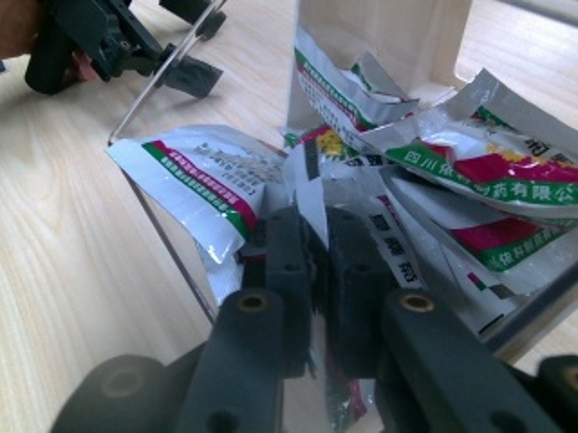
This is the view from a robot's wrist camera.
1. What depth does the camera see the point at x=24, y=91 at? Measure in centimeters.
Approximately 30.9 cm.
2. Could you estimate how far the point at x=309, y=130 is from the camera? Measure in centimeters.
Approximately 18.3 cm.
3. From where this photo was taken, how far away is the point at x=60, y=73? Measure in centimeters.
Approximately 28.5 cm.
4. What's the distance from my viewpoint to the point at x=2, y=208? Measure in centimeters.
Approximately 23.4 cm.
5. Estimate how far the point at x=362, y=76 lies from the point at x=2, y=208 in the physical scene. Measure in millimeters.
Approximately 224 mm.
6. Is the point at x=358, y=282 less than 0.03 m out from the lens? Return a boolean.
False
